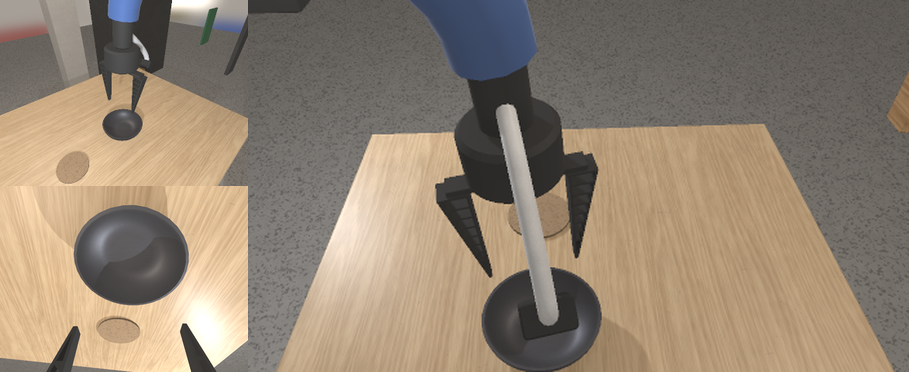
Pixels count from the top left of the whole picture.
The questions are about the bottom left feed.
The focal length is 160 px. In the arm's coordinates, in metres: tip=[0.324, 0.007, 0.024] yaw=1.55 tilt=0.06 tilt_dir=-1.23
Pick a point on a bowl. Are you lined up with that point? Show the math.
Bowl: at (131, 255)
Where the gripper would land: (134, 258)
Error right in the image ≈ -0.004 m
Error up in the image ≈ 0.005 m
Image right, in the arm's axes = (cos(yaw), sin(yaw)) = (cos(1.55), sin(1.55)) = (0.021, 1.000)
Image up, in the arm's axes = (-sin(yaw), cos(yaw)) = (-1.000, 0.021)
Move = error right * image right + error up * image up = -0.004 * (0.021, 1.000) + 0.005 * (-1.000, 0.021) = (-0.005, -0.004) m
Goal = tip + move = (0.324, 0.007) + (-0.005, -0.004) = (0.319, 0.003) m
Distance to move = sqrt((-0.005)^2 + (-0.004)^2) = 0.006 m
Lined up (within 0.02 m)? 0.006 < 0.02, so yes
